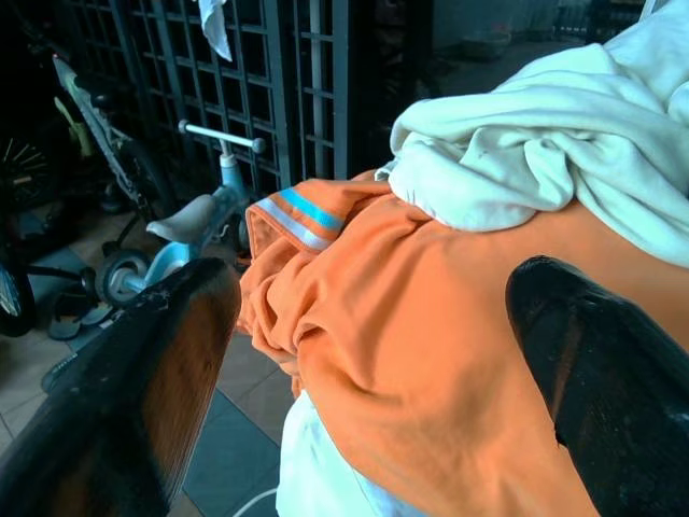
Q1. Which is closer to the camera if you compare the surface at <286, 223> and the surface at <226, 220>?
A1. surface at <286, 223>

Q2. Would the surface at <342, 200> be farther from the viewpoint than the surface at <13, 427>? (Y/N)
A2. N

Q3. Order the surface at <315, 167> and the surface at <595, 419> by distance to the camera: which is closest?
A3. surface at <595, 419>

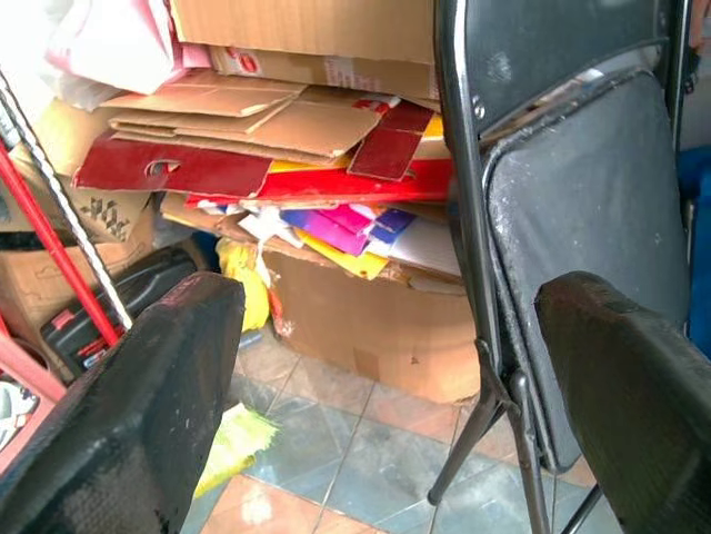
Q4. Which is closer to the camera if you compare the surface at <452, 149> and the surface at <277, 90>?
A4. surface at <452, 149>

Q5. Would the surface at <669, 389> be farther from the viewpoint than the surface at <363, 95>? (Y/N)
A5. N

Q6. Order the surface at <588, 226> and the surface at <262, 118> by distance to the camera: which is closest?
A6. surface at <588, 226>

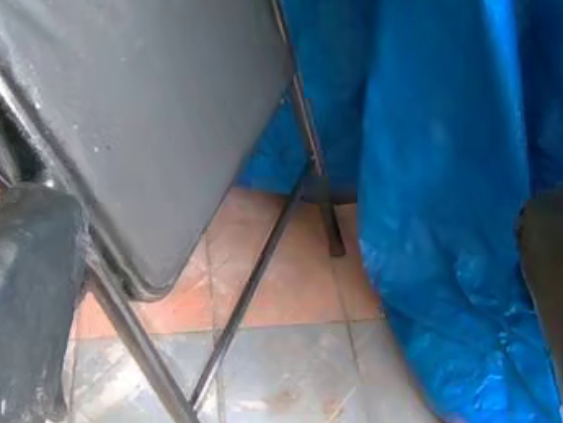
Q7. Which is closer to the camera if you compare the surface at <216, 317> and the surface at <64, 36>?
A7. surface at <64, 36>

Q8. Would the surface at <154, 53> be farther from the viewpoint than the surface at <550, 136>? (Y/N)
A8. N

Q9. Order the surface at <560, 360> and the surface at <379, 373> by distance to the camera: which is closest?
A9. surface at <560, 360>

